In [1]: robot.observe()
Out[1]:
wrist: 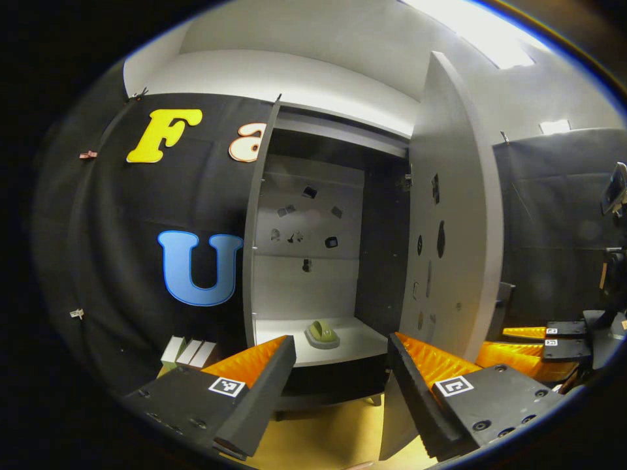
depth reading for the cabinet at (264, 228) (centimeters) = 66.0
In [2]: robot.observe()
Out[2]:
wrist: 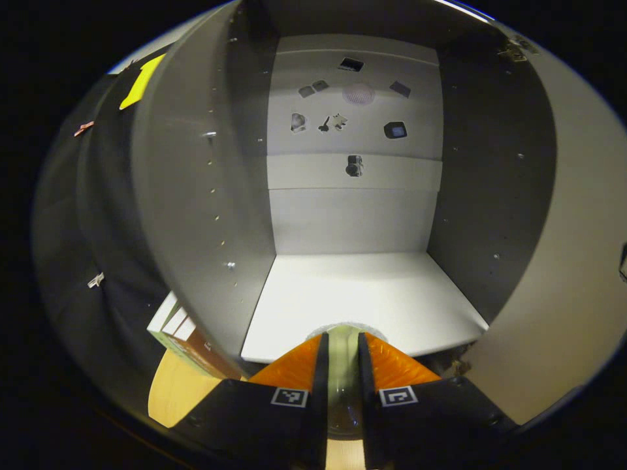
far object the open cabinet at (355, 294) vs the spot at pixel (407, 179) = spot at pixel (407, 179)
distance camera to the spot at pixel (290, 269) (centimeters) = 41.6
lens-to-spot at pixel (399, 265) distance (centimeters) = 40.4
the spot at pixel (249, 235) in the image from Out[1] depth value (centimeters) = 34.2
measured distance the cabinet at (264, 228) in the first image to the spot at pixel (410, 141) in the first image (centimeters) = 53.2
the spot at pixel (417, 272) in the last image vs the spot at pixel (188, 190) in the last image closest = spot at pixel (188, 190) in the last image
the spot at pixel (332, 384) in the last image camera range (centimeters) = 7.9
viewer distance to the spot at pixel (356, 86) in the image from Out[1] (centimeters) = 108.9
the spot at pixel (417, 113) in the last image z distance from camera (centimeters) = 31.9
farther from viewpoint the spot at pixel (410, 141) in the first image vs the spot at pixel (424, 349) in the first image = spot at pixel (410, 141) in the first image
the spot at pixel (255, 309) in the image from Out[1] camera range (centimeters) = 63.5
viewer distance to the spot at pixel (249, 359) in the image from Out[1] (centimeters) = 10.6
